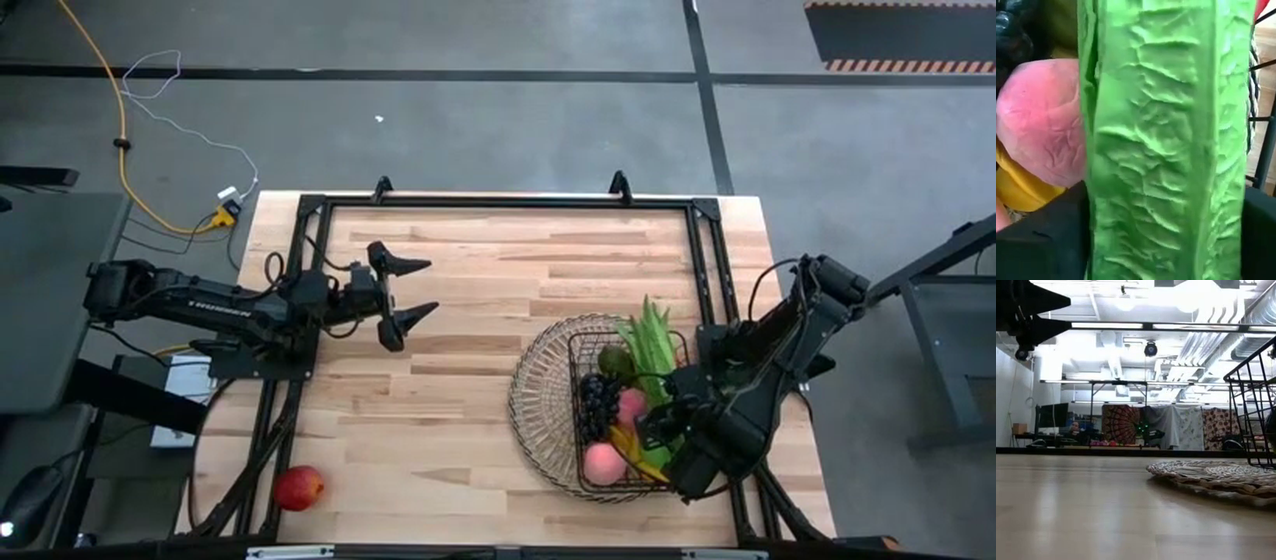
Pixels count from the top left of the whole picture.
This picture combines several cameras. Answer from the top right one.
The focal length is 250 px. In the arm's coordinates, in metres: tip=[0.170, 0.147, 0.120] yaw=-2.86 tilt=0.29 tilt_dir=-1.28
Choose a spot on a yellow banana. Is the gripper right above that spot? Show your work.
Yellow banana: pixel (1022, 187)
Spot straight below the gripper: (1160, 182)
Error right in the picture ≈ -0.081 m
Error up in the picture ≈ -0.014 m
Picture right, in the arm's axes = (cos(yaw), sin(yaw)) = (cos(-2.86), sin(-2.86)) = (-0.961, -0.278)
Picture up, in the arm's axes = (-sin(yaw), cos(yaw)) = (0.278, -0.961)
Move = error right * picture right + error up * picture up = -0.081 * (-0.961, -0.278) + (-0.014) * (0.278, -0.961) = (0.074, 0.036) m
Target = tip + move = (0.170, 0.147) + (0.074, 0.036) = (0.244, 0.183) m
Length of the move = sqrt(0.074^2 + 0.036^2) = 0.082 m
Lined up (within 0.02 m)? 0.082 >= 0.02, so no
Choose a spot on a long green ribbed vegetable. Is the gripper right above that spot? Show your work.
Long green ribbed vegetable: pixel (1162, 133)
Spot straight below the gripper: (1160, 182)
Error right in the picture ≈ -0.004 m
Error up in the picture ≈ 0.023 m
Picture right, in the arm's axes = (cos(yaw), sin(yaw)) = (cos(-2.86), sin(-2.86)) = (-0.961, -0.278)
Picture up, in the arm's axes = (-sin(yaw), cos(yaw)) = (0.278, -0.961)
Move = error right * picture right + error up * picture up = -0.004 * (-0.961, -0.278) + 0.023 * (0.278, -0.961) = (0.010, -0.021) m
Target = tip + move = (0.170, 0.147) + (0.010, -0.021) = (0.180, 0.126) m
Length of the move = sqrt(0.010^2 + (-0.021)^2) = 0.023 m
Lined up (within 0.02 m)? 0.023 >= 0.02, so no
